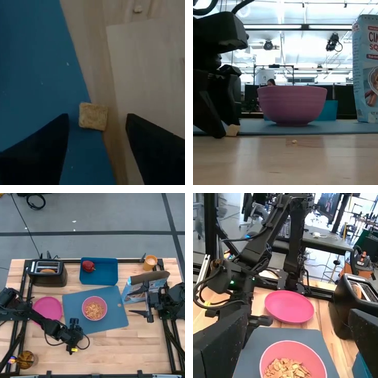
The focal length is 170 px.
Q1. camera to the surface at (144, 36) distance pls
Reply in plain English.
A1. The distance from the camera to the surface at (144, 36) is 11.6 cm.

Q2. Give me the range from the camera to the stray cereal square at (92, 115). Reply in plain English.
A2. The distance from the camera to the stray cereal square at (92, 115) comes out to 10.4 cm.

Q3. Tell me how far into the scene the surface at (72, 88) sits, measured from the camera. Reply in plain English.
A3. In this image, the depth of the surface at (72, 88) is roughly 11.2 cm.

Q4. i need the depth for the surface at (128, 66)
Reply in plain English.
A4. The z-distance from the camera to the surface at (128, 66) is 11.3 cm.

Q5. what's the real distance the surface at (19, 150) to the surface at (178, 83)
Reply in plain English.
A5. The distance from the surface at (19, 150) to the surface at (178, 83) is 9.9 cm.

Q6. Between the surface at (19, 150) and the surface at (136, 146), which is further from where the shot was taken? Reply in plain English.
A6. For the surface at (136, 146) versus the surface at (19, 150), the deeper object is the surface at (136, 146).

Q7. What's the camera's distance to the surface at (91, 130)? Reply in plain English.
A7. The surface at (91, 130) appears at a camera distance of 10.6 cm.

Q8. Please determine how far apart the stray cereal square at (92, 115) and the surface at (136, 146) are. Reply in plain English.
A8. distance from the stray cereal square at (92, 115) to the surface at (136, 146) is roughly 3.1 cm

